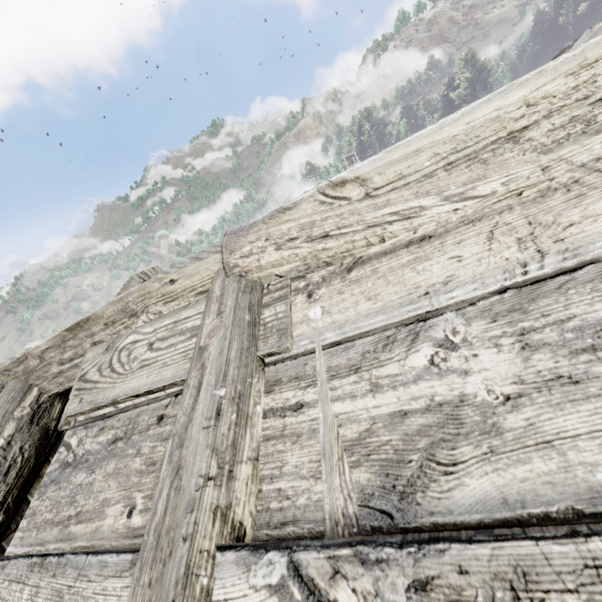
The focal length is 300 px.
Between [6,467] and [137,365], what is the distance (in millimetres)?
1603

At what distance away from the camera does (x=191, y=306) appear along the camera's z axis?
176 cm

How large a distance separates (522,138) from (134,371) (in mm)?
2070

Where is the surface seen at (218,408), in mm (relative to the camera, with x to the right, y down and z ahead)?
(-287, 375, 1048)

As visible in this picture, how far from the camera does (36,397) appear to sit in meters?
2.52

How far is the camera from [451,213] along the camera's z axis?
1.17m

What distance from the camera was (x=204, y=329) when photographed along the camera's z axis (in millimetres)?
1372

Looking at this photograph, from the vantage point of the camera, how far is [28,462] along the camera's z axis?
7.61 ft

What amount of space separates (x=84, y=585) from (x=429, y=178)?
6.22 ft

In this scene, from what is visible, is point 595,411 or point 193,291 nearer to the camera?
point 595,411

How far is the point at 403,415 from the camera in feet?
2.68

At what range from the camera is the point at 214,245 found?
1688 mm

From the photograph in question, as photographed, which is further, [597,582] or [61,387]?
[61,387]

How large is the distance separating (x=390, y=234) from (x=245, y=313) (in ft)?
2.35

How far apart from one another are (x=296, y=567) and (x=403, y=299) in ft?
2.61

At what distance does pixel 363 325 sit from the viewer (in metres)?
1.07

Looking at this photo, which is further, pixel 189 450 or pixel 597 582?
pixel 189 450

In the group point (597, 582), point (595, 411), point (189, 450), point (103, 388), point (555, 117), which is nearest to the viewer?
point (597, 582)

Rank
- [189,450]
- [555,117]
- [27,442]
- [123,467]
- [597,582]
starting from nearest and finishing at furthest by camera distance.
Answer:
[597,582] < [189,450] < [555,117] < [123,467] < [27,442]

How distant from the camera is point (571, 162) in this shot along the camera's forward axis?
40.6 inches

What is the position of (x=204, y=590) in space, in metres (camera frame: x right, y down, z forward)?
(-0.23, 0.70, 0.73)

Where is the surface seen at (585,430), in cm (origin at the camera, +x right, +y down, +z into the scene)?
(58, 27, 62)

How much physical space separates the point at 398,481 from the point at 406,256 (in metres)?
0.77
